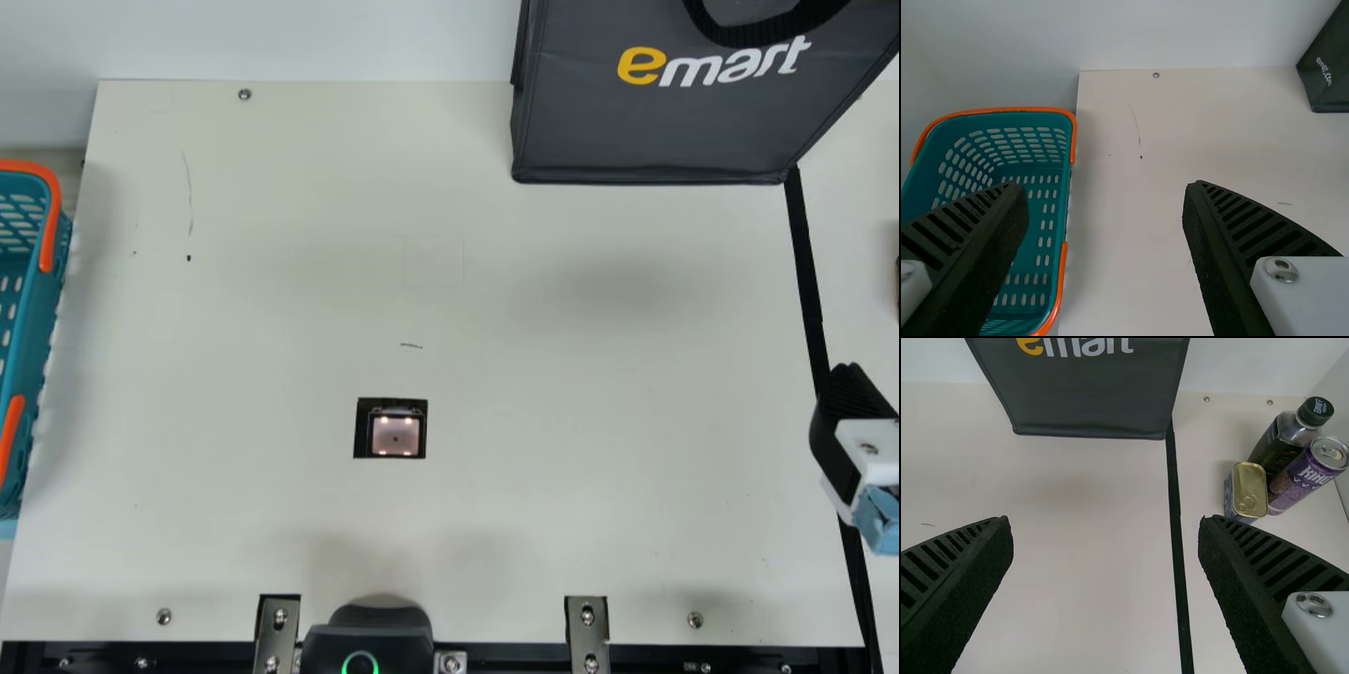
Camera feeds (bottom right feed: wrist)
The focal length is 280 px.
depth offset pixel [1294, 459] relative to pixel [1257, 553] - 13 inches
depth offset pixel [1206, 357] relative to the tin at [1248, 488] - 3 inches
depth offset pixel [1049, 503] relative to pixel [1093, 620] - 3 inches
